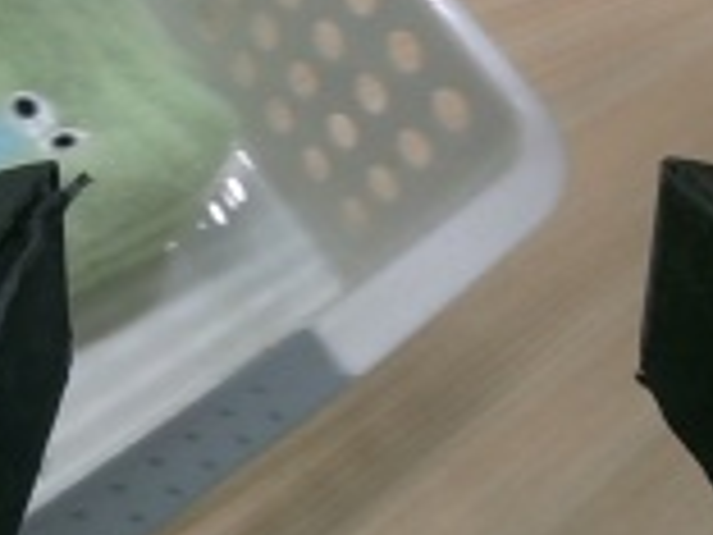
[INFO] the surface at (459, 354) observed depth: 25.5 cm
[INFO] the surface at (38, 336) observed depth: 8.9 cm
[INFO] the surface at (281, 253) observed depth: 24.4 cm
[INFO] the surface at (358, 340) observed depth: 15.2 cm
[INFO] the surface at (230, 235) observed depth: 24.1 cm
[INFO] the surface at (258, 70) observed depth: 23.2 cm
